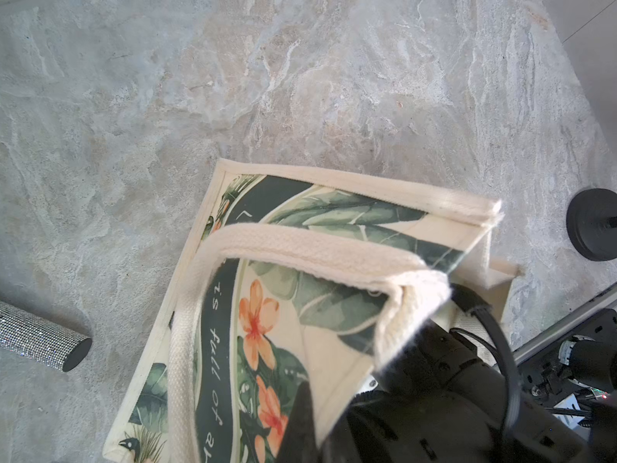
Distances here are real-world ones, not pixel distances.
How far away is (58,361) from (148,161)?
235mm

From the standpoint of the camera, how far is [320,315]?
10.1cm

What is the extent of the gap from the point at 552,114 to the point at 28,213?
2.616ft

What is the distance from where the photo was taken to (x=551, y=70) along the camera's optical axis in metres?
0.45

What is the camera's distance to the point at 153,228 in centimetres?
34.5

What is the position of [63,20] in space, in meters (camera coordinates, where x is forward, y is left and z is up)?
(0.358, 0.315, 0.255)

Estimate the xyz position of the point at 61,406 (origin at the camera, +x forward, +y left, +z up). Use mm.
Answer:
(310, 292, -195)

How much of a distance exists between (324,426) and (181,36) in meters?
0.46

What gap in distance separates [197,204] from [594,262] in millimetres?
653

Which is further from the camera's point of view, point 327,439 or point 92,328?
point 92,328

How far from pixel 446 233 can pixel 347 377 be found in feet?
0.18

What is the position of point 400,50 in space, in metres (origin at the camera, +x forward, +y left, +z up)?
(0.416, -0.148, 0.269)

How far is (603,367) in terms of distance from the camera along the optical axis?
334 millimetres

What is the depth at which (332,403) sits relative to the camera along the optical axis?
7.6 cm

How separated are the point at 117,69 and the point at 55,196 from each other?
0.17 m

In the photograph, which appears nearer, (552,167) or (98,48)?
(98,48)

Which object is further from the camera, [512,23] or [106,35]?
[512,23]

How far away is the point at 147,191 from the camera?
1.144 feet

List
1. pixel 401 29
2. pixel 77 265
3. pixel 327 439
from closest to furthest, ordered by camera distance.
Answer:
pixel 327 439
pixel 77 265
pixel 401 29

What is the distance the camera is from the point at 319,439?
65 mm

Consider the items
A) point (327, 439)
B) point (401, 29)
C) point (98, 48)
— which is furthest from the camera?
point (401, 29)

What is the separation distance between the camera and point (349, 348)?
0.09 meters

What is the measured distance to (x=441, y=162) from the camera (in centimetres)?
40.6
